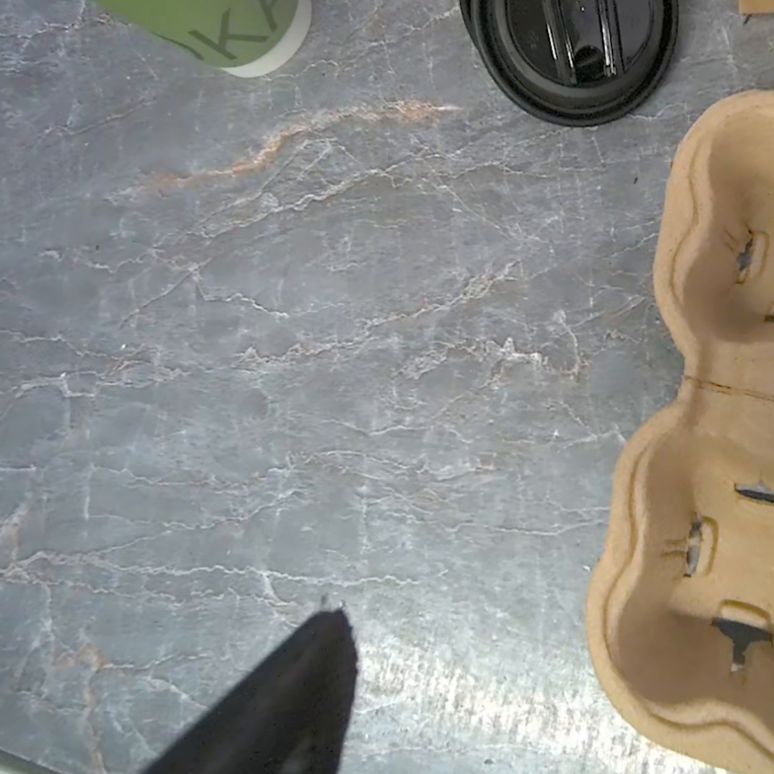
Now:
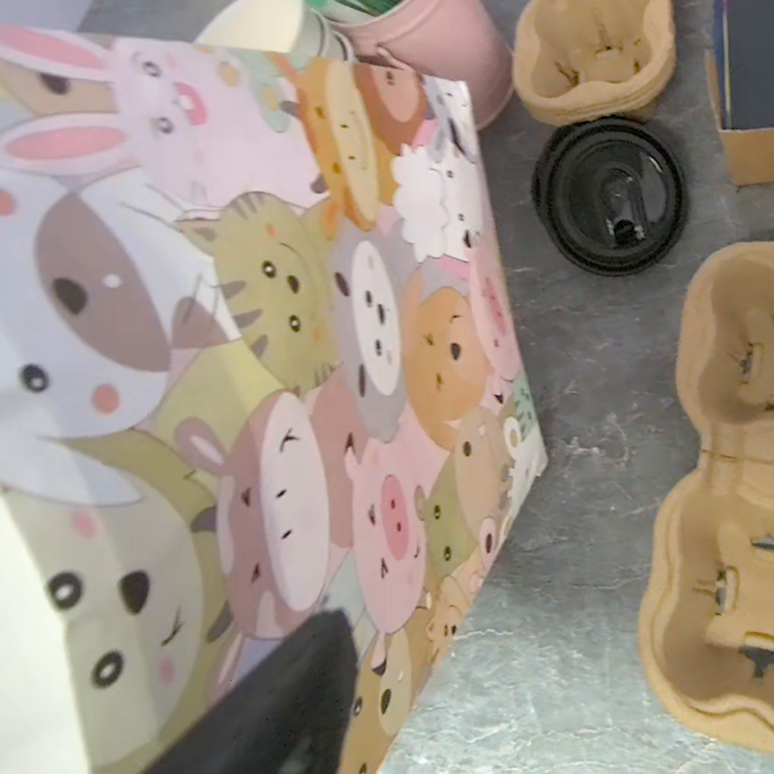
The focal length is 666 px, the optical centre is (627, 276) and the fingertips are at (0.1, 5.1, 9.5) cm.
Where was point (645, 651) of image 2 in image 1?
[593, 632]
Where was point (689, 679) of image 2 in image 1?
[650, 673]
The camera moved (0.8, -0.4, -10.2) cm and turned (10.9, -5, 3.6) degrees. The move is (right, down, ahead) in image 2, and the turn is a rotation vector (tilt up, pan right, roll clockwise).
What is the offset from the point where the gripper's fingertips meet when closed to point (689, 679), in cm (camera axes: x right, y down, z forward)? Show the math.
Match in image 1: (650, 673)
Lens distortion: small
Corrected for the turn = (650, 673) rotated by (-10.9, 5, -3.6) degrees = (750, 870)
Disparity in y = 870 − 679 = 191 px
Pixels from centre = 870 − 276 = 594 px
Depth = (focal length × move down − pixels from centre × move ahead) ÷ disparity = (666 × (-0.4) − 594 × (-10.2)) ÷ 191 = (-266.4 − (-6058.8)) ÷ 191 = 5792.4 ÷ 191 = 30.3 cm
Right of the camera ≈ 2.8 cm
Down from the camera ≈ 17.1 cm
From the fingertips = (right, down, depth) − fingertips = (2.8, 17.1, 30.3) − (0.1, 5.1, 9.5) = (2.7, 12.0, 20.8) cm
If I closed now, would that point be between the fingertips? no
